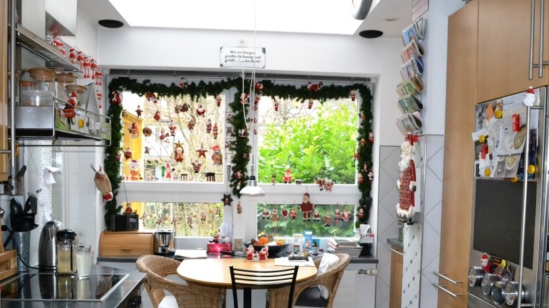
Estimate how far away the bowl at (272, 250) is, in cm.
437.3
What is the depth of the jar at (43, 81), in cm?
234.0
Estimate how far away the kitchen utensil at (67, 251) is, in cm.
284.1
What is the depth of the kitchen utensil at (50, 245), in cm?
297.4
